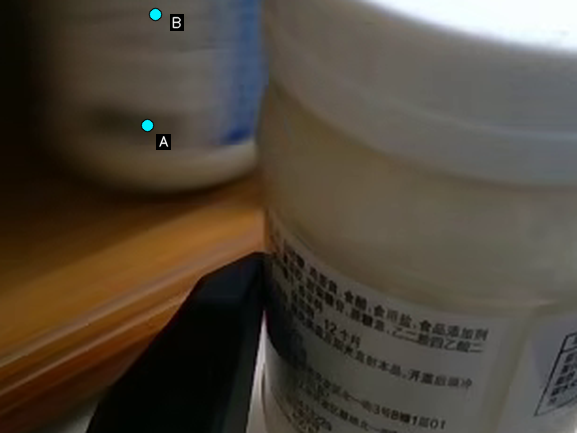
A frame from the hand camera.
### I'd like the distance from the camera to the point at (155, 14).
14.6 cm.

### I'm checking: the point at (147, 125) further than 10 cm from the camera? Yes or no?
Yes.

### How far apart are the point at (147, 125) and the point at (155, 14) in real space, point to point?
2.5 cm.

